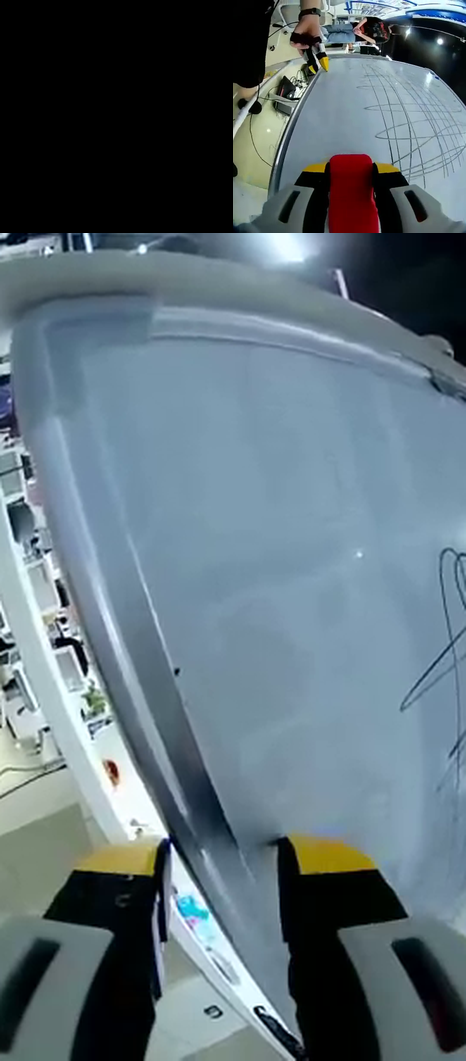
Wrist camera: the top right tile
In the real scene, the whiteboard at (392, 121) and the board at (344, 111) are separated by 9.1 cm, point to point.
The distance of the red eraser at (351, 193) from the scribbles at (417, 121) is about 17.5 cm.
From the lens, the scribbles at (417, 121) is about 17.3 cm away.
The distance separating the spot at pixel (346, 202) and the spot at pixel (287, 76) is roughly 155.0 cm.
Checking the whiteboard at (392, 121) against the spot at pixel (401, 87), the one with less depth is the whiteboard at (392, 121).
The direct distance between the spot at pixel (362, 88) and the spot at pixel (401, 87) works out to 11.3 cm.
The board at (344, 111) appears at a camera distance of 18.9 cm.
